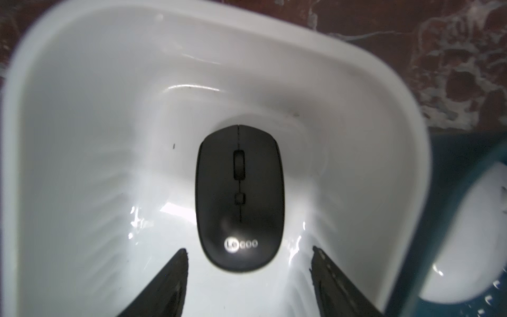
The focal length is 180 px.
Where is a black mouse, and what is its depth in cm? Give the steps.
Position in the image: (240, 200)
Edge pixels: (195, 198), (284, 198)
Size in the image = 284 − 195 = 89 px
Physical size ≈ 5.2 cm
Depth = focal length × physical size ÷ size in the image = 180 × 5.2 ÷ 89 = 10.5 cm
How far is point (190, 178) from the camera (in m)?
0.13
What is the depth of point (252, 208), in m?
0.10
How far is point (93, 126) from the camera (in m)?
0.10
